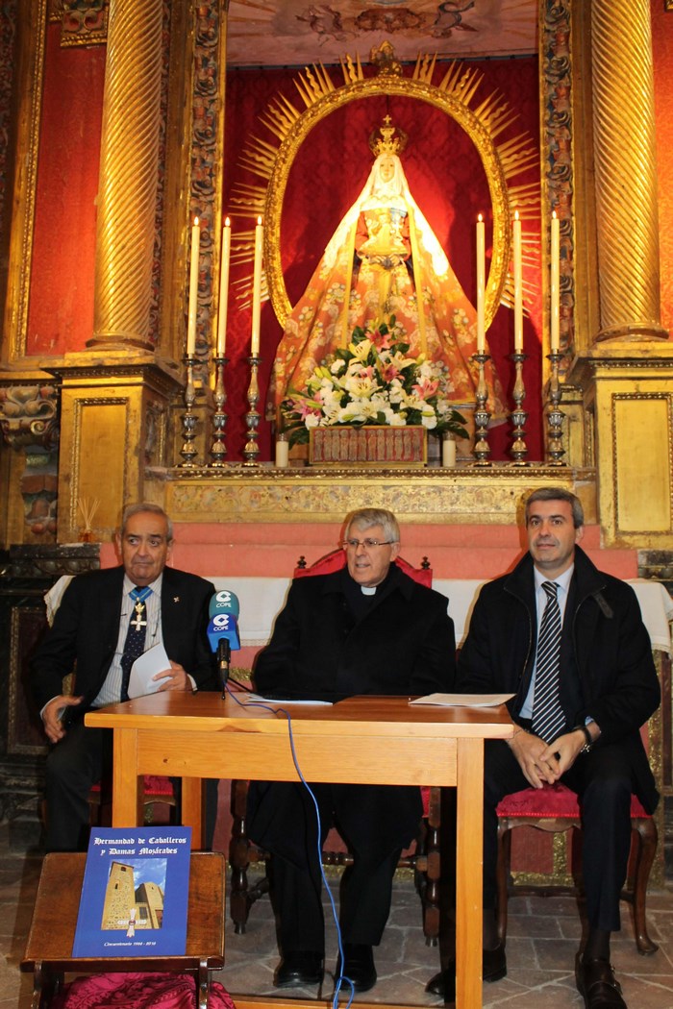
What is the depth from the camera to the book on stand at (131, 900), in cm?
197.5
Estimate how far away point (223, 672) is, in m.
2.311
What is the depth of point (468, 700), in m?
2.383
